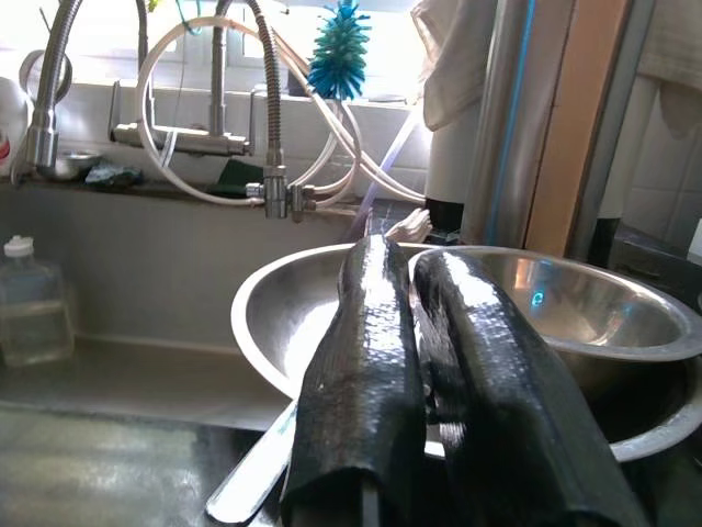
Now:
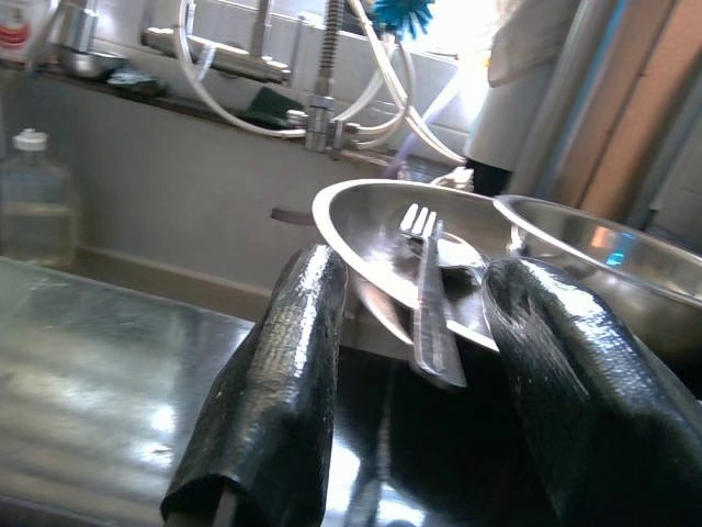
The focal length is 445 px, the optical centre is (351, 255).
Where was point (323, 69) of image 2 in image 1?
[272, 142]
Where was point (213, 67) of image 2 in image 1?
[178, 151]
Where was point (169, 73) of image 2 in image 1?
[140, 161]
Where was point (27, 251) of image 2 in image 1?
[28, 350]
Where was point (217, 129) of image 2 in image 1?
[190, 206]
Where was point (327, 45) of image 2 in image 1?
[272, 119]
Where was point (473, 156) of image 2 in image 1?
[429, 195]
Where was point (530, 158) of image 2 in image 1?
[473, 194]
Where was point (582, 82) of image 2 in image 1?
[505, 119]
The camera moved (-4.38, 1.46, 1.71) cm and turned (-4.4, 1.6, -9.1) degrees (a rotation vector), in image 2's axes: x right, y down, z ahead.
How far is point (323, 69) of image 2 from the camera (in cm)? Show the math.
In image 1: (272, 142)
Lens distortion: small
Corrected for the turn = (272, 142) rotated by (4.4, -1.6, 9.1) degrees = (279, 92)
Parallax in x = 279 - 323 = -44 px
Pixels from centre = 279 - 351 = -72 px
Depth = (focal length × move right - pixels from centre × move ahead) / parallax = (445 × (-4.38) - (-72) × 1.71) / (-44) = (-1949.1 - (-123.12)) / (-44) = -1825.98 / (-44) = 41.5 cm
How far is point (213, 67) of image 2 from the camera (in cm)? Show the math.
In image 1: (178, 151)
Lens distortion: small
Corrected for the turn = (178, 151) rotated by (4.4, -1.6, 9.1) degrees = (181, 85)
Parallax in x = 181 - 213 = -32 px
Pixels from centre = 181 - 351 = -170 px
Depth = (focal length × move right - pixels from centre × move ahead) / parallax = (445 × (-4.38) - (-170) × 1.71) / (-32) = (-1949.1 - (-290.7)) / (-32) = -1658.4 / (-32) = 51.8 cm
